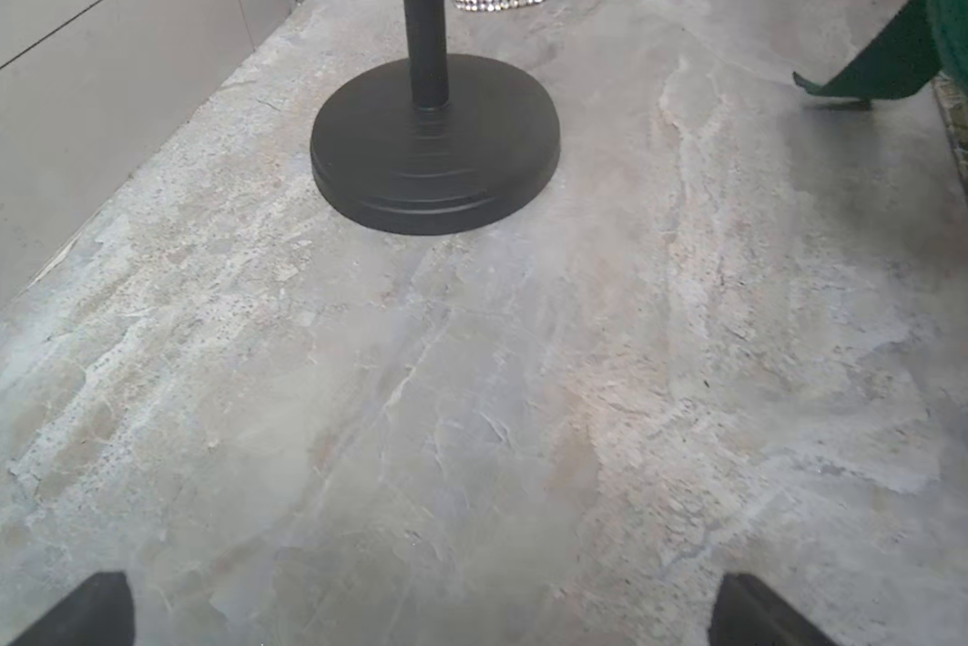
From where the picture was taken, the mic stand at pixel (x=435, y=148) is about 25.6 centimeters away.
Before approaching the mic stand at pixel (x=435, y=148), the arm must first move 0.3 centimeters right and 0.3 centimeters up.
